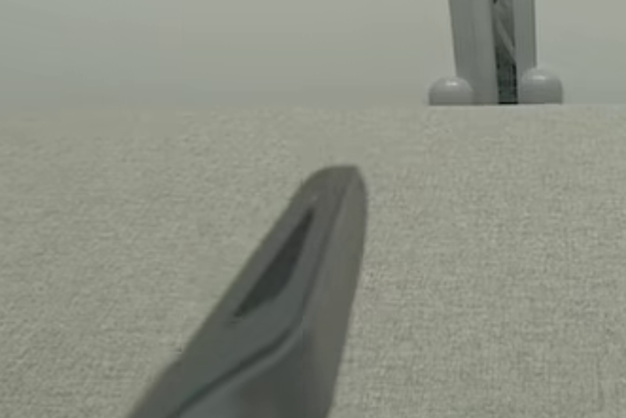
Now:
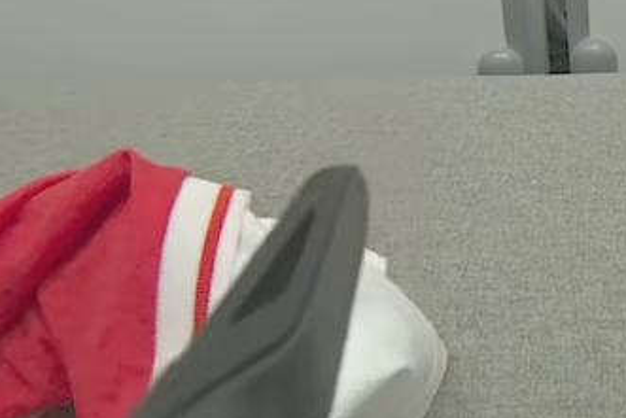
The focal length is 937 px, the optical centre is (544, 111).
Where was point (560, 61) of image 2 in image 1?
[509, 90]
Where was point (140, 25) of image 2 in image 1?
[98, 49]
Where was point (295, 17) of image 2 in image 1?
[251, 44]
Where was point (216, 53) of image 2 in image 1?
[172, 78]
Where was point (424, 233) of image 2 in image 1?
[367, 253]
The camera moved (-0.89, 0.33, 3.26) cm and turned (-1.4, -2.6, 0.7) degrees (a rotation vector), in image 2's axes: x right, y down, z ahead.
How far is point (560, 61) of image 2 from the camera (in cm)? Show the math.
In image 1: (509, 90)
Lens distortion: small
With the camera's turn undone = (509, 90) rotated by (1.4, 2.6, -0.7) degrees = (551, 67)
Parallax in x = 551 - 560 = -9 px, too small to triangulate
Depth by eye ≈ 80.6 cm
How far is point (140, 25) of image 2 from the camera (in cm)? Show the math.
In image 1: (98, 49)
Lens distortion: small
With the camera's turn undone = (98, 49) rotated by (1.4, 2.6, -0.7) degrees = (147, 33)
Parallax in y = 33 - 25 = 8 px, too small to triangulate
Depth by eye ≈ 77.7 cm
